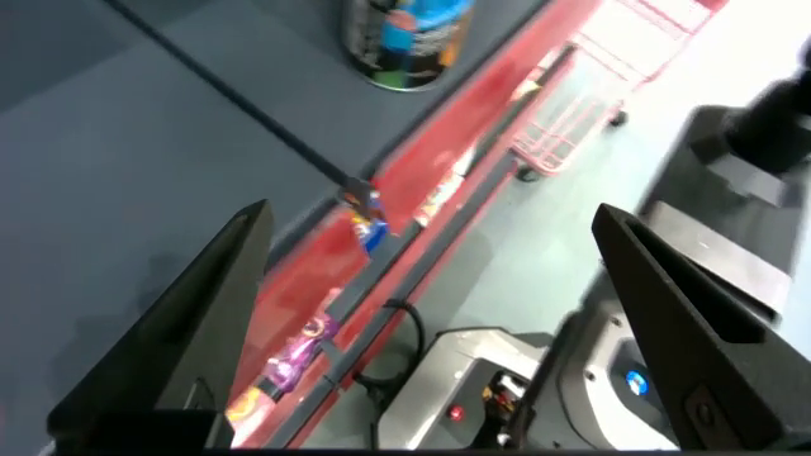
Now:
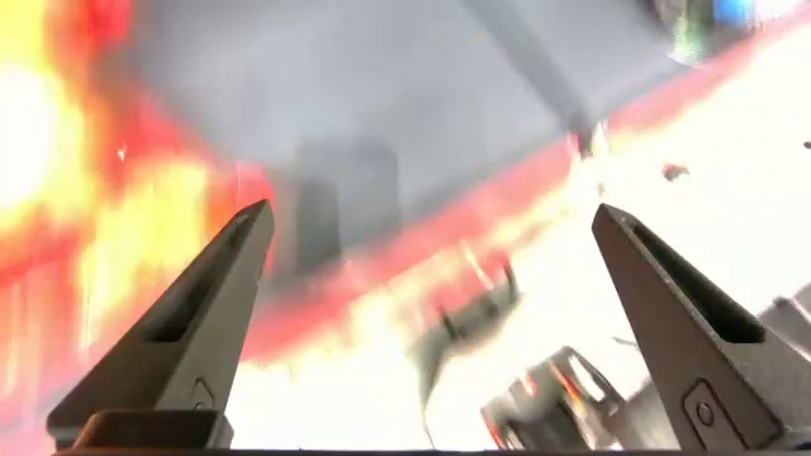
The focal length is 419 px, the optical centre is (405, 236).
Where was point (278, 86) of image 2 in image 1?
out of view
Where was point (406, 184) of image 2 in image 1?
hidden
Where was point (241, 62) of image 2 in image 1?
out of view
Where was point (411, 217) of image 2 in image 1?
hidden
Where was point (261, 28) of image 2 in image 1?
out of view
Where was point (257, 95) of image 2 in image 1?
out of view
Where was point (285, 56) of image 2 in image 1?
out of view
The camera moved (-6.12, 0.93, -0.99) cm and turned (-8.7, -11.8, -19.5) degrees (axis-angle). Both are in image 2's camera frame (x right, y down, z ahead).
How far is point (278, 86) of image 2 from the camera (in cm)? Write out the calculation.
Match in image 1: out of view, so can't triangulate
Depth by eye ≈ 19.5 cm
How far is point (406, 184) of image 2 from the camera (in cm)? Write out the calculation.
Match in image 1: hidden, so can't triangulate
Depth by eye ≈ 18.8 cm
